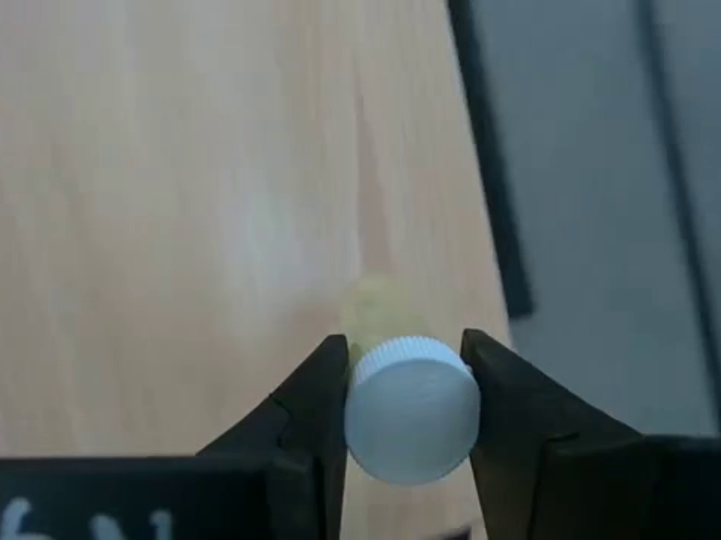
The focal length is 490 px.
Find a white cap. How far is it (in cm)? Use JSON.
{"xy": [415, 390], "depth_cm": 8.8}
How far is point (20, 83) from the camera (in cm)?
16.6
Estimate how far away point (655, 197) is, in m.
1.338
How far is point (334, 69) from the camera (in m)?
0.200
